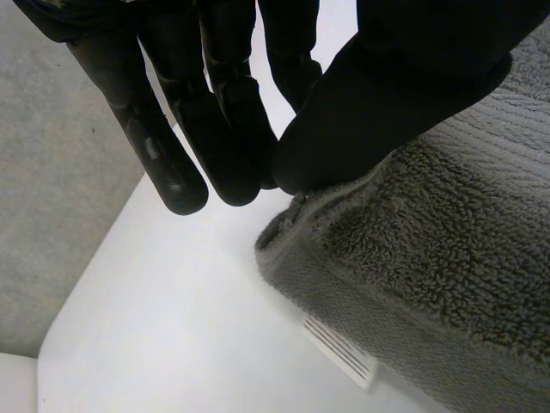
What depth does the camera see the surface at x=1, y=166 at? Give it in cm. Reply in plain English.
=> From the viewpoint of this photo, the surface at x=1, y=166 is 46.4 centimeters away.
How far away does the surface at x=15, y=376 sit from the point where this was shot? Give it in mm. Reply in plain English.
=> The surface at x=15, y=376 lies at roughly 462 millimeters from the camera.
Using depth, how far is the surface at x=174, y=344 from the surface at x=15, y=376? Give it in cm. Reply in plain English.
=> Going straight from the surface at x=174, y=344 to the surface at x=15, y=376 covers 33.1 centimeters.
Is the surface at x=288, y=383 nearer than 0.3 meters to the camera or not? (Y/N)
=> Y
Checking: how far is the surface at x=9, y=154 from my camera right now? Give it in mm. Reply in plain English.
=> From where the picture was taken, the surface at x=9, y=154 is about 466 millimeters away.
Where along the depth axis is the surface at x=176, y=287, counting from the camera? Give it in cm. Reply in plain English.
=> From the viewpoint of this photo, the surface at x=176, y=287 is 34.0 centimeters away.
